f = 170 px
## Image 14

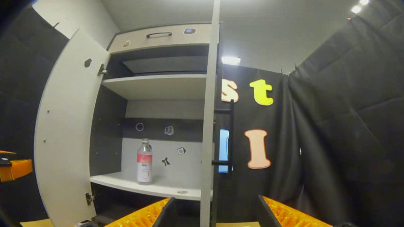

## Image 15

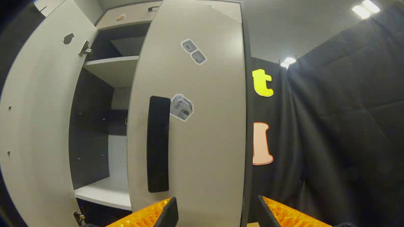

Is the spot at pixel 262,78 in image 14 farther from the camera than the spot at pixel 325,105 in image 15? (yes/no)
Yes
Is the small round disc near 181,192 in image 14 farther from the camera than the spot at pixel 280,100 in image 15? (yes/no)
No
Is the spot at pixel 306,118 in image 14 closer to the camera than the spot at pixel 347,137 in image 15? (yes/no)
No
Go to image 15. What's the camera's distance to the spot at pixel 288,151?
Around 95.7 cm
